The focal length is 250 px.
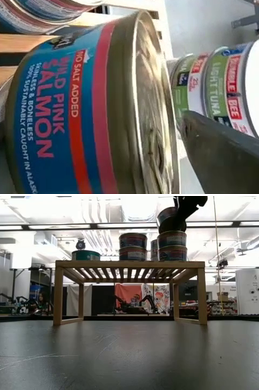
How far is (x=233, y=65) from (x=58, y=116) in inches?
6.17

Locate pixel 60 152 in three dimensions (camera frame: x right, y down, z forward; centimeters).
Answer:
(-2.0, 1.6, 7.2)

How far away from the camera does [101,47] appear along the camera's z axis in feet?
0.25

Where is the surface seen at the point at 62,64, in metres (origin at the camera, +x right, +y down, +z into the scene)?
(-0.022, -0.010, 0.078)

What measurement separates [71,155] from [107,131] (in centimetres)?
1.3

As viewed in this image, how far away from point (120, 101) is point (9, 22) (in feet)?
0.50

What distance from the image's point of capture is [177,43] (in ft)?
6.94

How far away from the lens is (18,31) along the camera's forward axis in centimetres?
19.1

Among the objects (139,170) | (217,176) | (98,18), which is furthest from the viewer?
(98,18)

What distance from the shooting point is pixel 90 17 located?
0.26 meters

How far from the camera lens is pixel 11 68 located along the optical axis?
7.46 inches

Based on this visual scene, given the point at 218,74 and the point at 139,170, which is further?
the point at 218,74

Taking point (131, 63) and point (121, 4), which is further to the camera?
point (121, 4)

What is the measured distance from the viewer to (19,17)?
167mm

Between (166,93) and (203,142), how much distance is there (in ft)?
0.12

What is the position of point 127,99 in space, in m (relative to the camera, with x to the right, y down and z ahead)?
(-0.001, 0.001, 0.068)

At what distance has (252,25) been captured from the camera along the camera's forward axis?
10.457ft

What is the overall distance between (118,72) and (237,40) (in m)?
3.09

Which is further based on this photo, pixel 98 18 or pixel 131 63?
pixel 98 18

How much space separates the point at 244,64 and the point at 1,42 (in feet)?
0.60

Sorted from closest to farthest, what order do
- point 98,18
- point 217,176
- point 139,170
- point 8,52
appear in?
point 139,170, point 217,176, point 8,52, point 98,18

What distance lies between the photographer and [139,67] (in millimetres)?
88

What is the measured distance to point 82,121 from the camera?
0.07 metres
